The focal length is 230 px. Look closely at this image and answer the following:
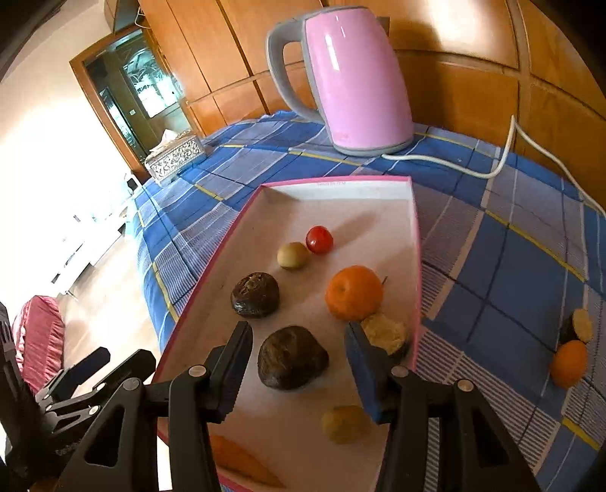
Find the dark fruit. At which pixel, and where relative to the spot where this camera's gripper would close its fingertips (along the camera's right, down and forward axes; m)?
[292, 358], offset (-0.004, 0.024, 0.013)

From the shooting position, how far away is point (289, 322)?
0.191m

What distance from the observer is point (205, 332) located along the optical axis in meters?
0.209

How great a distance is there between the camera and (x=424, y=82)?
29.4cm

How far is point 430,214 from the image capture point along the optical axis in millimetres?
217

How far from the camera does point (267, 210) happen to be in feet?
0.972

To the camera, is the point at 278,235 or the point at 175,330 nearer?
the point at 175,330

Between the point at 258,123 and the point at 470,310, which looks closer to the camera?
the point at 470,310

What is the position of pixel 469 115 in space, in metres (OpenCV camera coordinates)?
(0.317, -0.276, 0.275)

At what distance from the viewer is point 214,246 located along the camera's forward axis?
0.955 ft

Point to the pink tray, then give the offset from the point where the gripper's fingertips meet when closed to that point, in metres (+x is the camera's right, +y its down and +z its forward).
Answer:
[415, 242], offset (0.096, -0.054, 0.045)

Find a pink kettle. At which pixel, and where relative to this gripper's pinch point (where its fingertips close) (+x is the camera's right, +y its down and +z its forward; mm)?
[352, 76], offset (72, -289, 102)

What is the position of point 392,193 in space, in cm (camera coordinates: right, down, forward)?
(10.5, -7.8, 23.6)

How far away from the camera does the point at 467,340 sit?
13.6 cm

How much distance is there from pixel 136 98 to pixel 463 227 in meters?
4.680

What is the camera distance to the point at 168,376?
170 millimetres

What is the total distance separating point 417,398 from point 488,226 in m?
0.225

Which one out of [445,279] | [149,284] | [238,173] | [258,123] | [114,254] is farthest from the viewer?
[114,254]

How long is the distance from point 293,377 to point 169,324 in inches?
6.93

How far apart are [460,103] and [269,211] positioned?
0.407 meters

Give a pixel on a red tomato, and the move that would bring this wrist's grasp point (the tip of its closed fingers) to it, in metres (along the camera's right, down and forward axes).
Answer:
(319, 239), offset (0.019, -0.059, 0.083)
